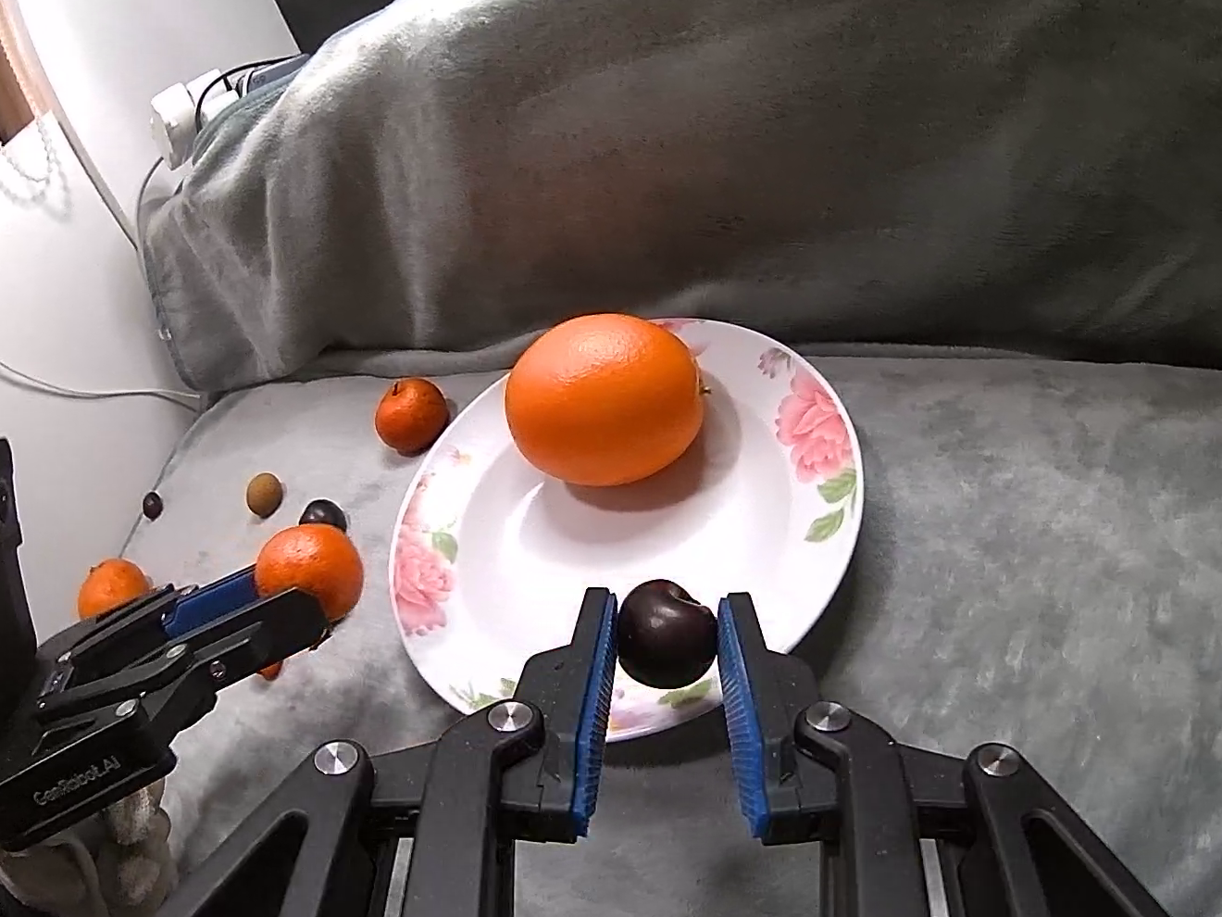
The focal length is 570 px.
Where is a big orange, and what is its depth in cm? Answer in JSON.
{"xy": [606, 398], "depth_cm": 18.8}
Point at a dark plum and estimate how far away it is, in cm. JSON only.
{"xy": [667, 632], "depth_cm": 11.6}
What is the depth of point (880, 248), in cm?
21.0
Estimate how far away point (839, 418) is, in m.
0.18
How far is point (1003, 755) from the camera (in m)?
0.07
